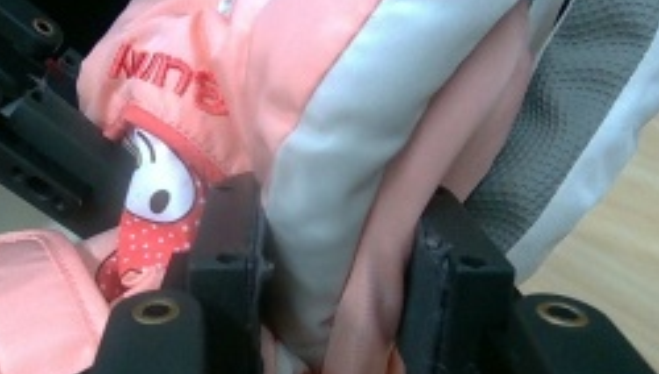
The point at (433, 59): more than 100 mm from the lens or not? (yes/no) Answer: no
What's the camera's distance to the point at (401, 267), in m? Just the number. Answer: 0.084
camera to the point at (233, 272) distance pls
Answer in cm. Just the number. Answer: 6.5
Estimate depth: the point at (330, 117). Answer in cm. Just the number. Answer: 7.0
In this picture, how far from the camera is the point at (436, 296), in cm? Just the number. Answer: 7.5
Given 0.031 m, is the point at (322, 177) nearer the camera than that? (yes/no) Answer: no
